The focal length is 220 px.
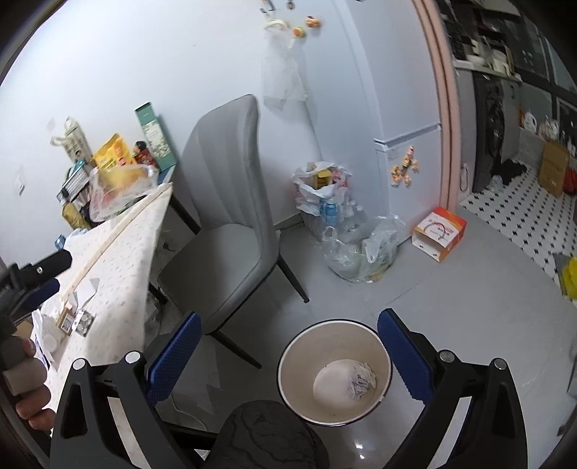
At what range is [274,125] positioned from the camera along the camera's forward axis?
1045 mm

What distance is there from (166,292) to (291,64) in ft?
3.915

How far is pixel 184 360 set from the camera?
0.272 ft

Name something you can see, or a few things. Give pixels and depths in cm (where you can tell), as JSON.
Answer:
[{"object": "foil wrapper", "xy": [83, 321]}, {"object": "grey chair", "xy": [231, 202], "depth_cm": 82.8}, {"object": "orange box", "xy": [438, 235], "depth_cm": 89.7}]

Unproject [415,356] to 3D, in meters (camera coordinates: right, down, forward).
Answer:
(0.049, 0.042, 0.068)

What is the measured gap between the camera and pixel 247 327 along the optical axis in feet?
3.346

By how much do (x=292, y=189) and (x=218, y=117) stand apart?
68.7cm

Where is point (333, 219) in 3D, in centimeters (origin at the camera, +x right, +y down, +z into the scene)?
(20.2, -12.5, 98.9)

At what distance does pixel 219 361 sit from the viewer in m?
0.920

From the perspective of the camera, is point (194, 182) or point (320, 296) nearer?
point (194, 182)

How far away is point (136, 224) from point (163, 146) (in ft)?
1.999

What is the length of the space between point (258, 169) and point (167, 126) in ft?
2.324

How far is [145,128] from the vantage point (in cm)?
75.9

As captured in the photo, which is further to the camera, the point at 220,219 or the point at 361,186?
the point at 361,186

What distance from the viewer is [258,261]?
2.222 ft

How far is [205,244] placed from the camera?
2.776ft

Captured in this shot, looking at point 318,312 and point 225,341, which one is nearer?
point 225,341

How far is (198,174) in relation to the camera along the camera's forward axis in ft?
2.647
